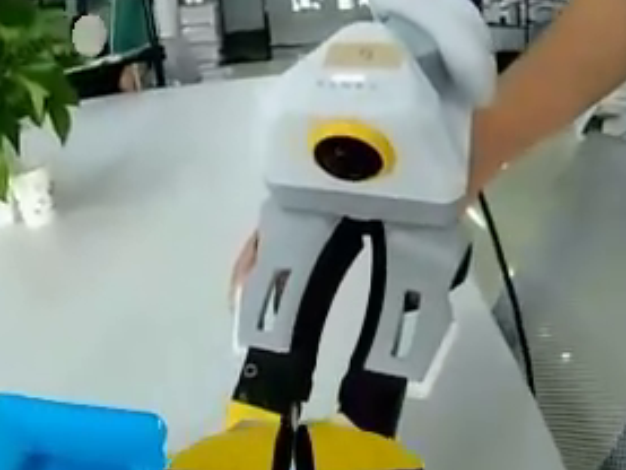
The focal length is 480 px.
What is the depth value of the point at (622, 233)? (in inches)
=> Somewhere near 10.8 in.
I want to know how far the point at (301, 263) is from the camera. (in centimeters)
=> It's roughly 18.8 cm from the lens.
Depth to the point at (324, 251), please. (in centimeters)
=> It's roughly 18.9 cm from the lens.
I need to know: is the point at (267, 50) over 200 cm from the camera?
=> Yes.
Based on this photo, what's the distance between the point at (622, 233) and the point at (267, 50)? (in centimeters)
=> Around 516.0 cm.
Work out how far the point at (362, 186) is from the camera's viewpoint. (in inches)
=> Roughly 6.5 in.
